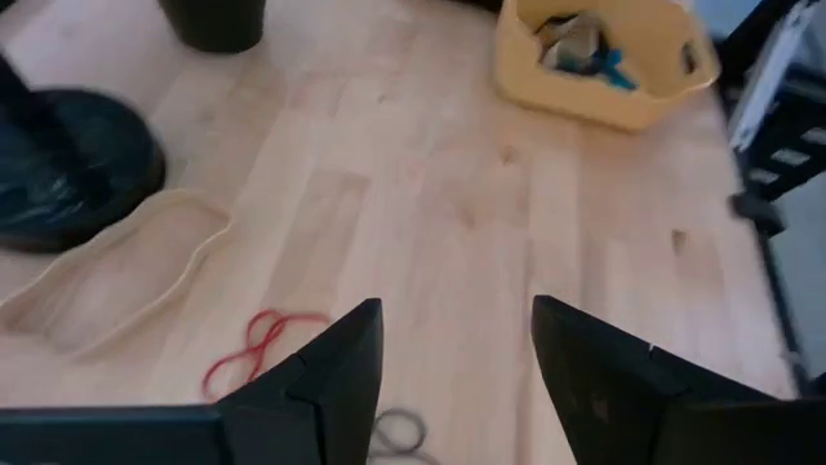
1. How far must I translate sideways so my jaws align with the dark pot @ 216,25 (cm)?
18.3 cm to the left
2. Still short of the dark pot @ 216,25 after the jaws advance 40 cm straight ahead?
no
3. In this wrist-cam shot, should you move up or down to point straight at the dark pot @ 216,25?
up
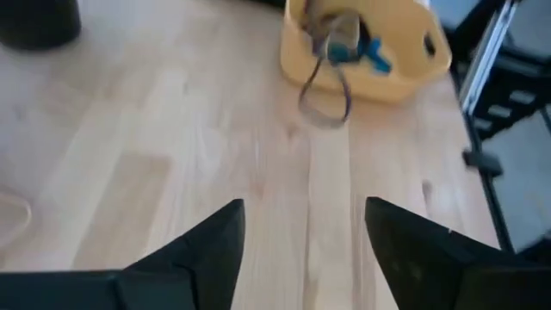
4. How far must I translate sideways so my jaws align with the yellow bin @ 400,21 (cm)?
16.5 cm to the right
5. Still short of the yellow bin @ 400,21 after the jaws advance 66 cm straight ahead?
no
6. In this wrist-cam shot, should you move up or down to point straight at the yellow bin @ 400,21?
up
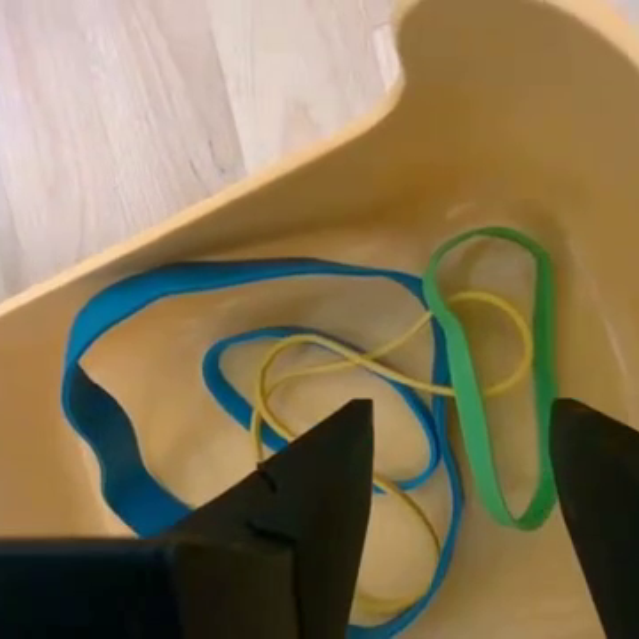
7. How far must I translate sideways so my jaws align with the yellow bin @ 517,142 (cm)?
1.2 cm to the right
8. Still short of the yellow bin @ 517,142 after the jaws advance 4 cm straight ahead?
no
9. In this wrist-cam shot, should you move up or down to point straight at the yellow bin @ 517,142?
up
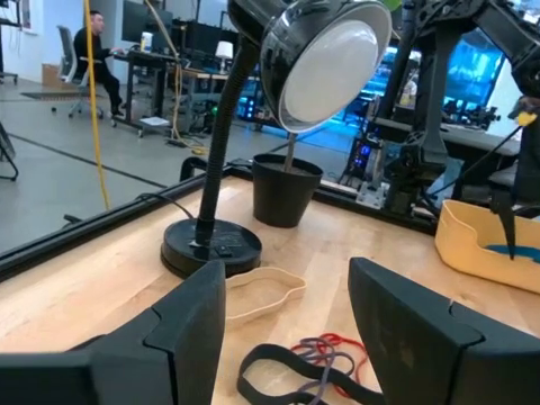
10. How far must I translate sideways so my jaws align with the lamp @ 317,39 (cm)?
4.0 cm to the right
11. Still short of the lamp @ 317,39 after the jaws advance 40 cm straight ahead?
no
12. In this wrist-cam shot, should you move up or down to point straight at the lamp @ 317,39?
up
